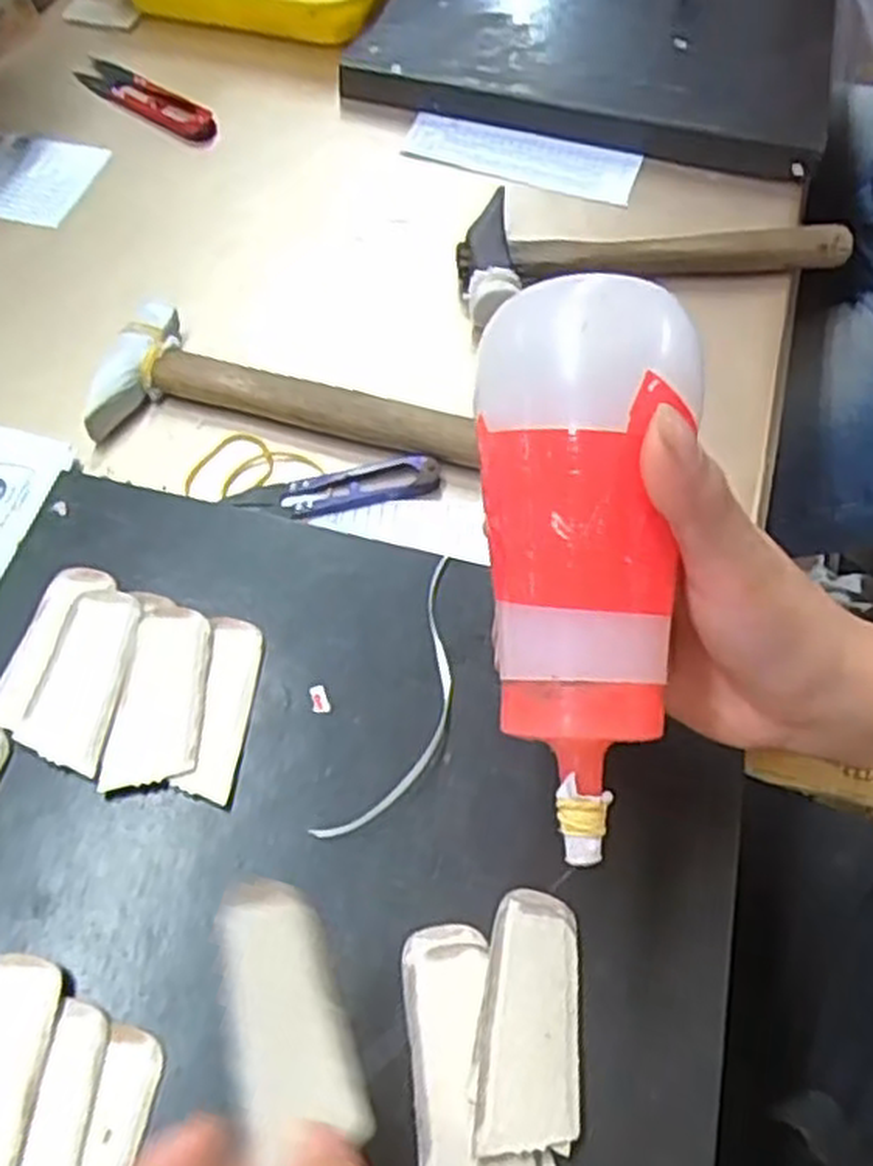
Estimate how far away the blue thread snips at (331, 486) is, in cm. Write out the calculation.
Edges: (230, 504), (438, 463)
True size ≈ 9.8 cm
Size in the image = √((438 - 230)² + (504 - 463)²) = 212 px
Focal length ≈ 920 px
Depth = focal length · true size / size in the image = 920 · 9.8 / 212 = 42.5 cm
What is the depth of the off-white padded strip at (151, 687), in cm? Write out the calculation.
Edges: (164, 599), (111, 793)
True size ≈ 7.6 cm
Size in the image = √((164 - 111)² + (793 - 599)²) = 201 px
Depth = focal length · true size / size in the image = 920 · 7.6 / 201 = 34.8 cm
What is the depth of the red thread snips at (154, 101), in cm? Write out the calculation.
Edges: (76, 70), (214, 139)
True size ≈ 9.7 cm
Size in the image = √((214 - 76)² + (139 - 70)²) = 154 px
Depth = focal length · true size / size in the image = 920 · 9.7 / 154 = 57.9 cm
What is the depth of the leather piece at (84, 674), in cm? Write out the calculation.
Edges: (119, 591), (51, 763)
True size ≈ 7.0 cm
Size in the image = √((119 - 51)² + (763 - 591)²) = 185 px
Depth = focal length · true size / size in the image = 920 · 7.0 / 185 = 34.8 cm
